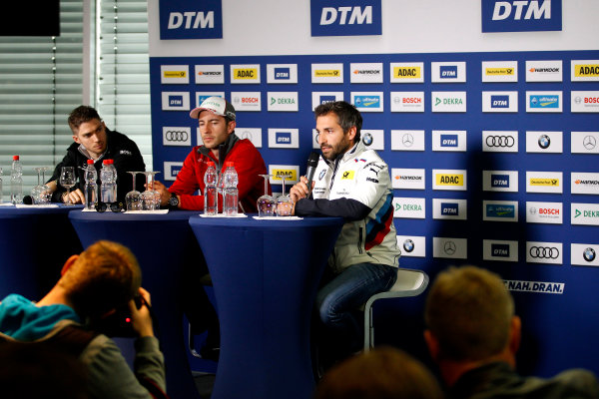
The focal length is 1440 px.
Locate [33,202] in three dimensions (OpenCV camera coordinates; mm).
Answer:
(-1637, 22, 8844)

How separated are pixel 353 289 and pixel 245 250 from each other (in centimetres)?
94

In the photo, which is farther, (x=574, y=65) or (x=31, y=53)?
(x=31, y=53)

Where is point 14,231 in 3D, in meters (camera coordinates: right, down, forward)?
(-1.61, 0.18, 8.11)

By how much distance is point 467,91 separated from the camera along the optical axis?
947 cm

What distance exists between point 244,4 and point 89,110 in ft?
5.68

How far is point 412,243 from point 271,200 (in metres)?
2.64

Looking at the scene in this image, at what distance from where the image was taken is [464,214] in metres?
9.52

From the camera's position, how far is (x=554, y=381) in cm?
275

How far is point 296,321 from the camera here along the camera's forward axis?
686 centimetres

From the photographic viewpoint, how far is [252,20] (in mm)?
10383

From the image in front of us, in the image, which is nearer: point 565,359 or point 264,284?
point 264,284

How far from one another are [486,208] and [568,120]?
0.80 m

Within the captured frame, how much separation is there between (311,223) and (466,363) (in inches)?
140

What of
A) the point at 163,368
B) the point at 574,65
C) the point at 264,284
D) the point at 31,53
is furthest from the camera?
the point at 31,53

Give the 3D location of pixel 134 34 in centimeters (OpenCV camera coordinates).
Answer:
(-139, -139, 1208)

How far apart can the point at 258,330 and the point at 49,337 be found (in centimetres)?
332

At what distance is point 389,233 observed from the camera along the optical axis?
26.3ft

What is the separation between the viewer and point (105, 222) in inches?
283

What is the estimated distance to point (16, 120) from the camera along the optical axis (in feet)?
41.7

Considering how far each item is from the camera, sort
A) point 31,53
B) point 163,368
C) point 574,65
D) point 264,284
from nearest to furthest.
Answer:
1. point 163,368
2. point 264,284
3. point 574,65
4. point 31,53

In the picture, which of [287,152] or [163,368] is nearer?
[163,368]

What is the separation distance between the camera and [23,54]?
12.7 meters
